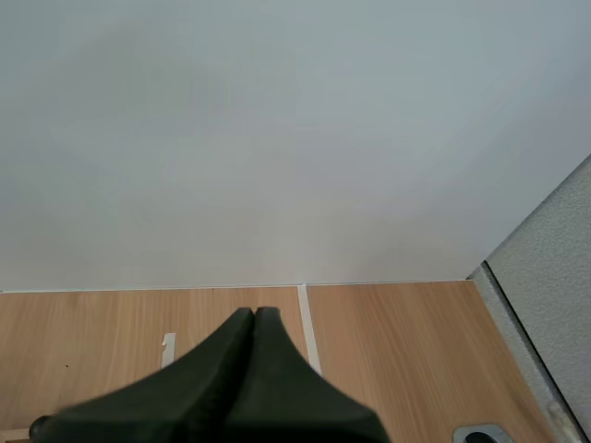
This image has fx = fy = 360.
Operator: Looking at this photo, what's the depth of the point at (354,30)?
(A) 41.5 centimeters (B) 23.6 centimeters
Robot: B
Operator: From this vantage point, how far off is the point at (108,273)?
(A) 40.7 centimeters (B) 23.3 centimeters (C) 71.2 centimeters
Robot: A
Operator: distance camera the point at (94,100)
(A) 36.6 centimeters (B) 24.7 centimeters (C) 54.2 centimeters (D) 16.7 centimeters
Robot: B
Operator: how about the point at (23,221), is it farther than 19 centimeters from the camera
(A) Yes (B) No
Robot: A
